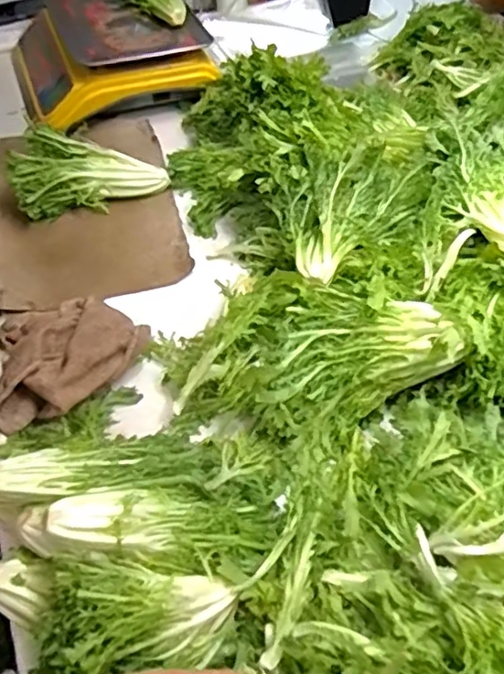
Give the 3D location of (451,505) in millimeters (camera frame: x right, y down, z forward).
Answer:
(182, 153, 554)

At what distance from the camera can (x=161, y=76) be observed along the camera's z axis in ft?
3.371

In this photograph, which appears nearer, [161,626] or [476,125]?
[161,626]

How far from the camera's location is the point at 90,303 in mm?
767

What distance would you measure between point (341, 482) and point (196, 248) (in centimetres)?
41.9

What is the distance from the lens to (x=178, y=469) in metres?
0.606

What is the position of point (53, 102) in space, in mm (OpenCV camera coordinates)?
(-345, -411, 1065)

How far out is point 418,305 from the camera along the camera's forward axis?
26.74 inches

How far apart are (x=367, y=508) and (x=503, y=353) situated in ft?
0.768

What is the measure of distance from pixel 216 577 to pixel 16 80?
1.027m

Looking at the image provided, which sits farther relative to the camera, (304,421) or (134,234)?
(134,234)

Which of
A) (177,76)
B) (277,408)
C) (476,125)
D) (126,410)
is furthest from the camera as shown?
(177,76)

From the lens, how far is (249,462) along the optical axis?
65.2cm

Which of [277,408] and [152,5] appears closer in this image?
[277,408]

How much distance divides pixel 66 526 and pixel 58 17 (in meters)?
0.936

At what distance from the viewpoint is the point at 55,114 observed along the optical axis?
1011 millimetres

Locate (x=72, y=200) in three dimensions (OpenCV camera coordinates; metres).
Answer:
(-0.265, -0.205, 0.915)

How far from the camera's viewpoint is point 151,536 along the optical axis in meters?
0.557

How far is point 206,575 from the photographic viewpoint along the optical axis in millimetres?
562

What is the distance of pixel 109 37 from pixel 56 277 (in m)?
0.488

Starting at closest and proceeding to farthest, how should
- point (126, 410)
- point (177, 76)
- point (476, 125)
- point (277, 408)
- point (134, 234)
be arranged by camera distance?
point (277, 408) < point (126, 410) < point (476, 125) < point (134, 234) < point (177, 76)

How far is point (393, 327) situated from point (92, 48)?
705 mm

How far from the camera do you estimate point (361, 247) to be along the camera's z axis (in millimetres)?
754
